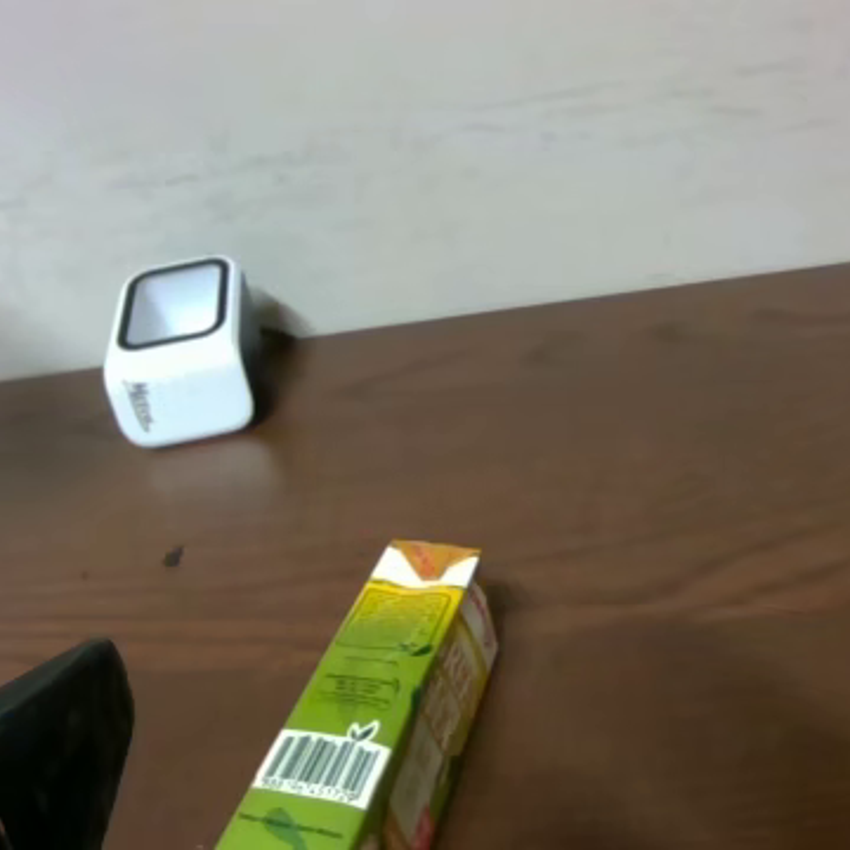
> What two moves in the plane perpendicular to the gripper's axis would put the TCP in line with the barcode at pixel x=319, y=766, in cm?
left by 5.1 and down by 10.8
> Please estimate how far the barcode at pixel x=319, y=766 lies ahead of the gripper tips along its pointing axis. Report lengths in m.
0.085
